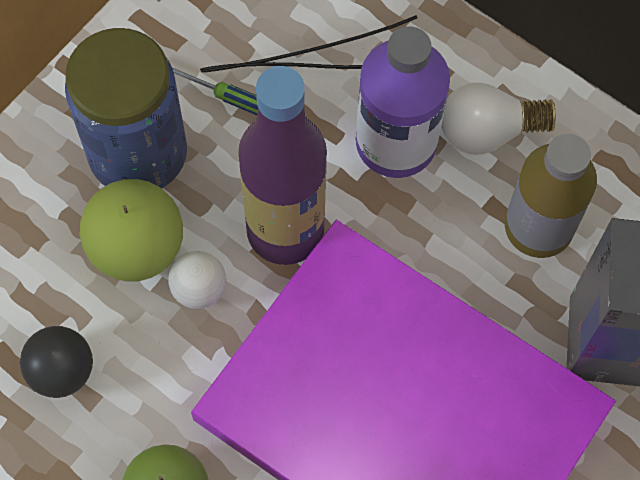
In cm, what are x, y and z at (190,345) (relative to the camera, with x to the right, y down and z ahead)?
(-9.6, 7.8, 104.2)

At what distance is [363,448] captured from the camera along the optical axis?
0.988m

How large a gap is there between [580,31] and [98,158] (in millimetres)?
704

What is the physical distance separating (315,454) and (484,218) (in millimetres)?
233

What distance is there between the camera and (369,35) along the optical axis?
1138 mm

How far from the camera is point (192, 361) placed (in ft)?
3.403

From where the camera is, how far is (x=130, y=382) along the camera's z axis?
40.59 inches

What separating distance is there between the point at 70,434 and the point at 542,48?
83.3 centimetres

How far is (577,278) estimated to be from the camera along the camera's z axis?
1064mm

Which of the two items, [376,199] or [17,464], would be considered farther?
[376,199]

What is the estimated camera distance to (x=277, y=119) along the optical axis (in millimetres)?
870

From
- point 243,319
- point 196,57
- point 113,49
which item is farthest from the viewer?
point 196,57

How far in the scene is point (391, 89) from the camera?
0.985 metres

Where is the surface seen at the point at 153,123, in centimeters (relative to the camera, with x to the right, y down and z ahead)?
(-11.7, -8.2, 98.4)

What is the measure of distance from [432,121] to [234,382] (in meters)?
0.237

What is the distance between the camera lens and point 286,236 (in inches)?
39.84

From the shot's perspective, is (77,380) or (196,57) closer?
(77,380)

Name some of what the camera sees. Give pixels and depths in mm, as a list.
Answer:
- jar [126,107]: 965 mm
- ball [197,280]: 1017 mm
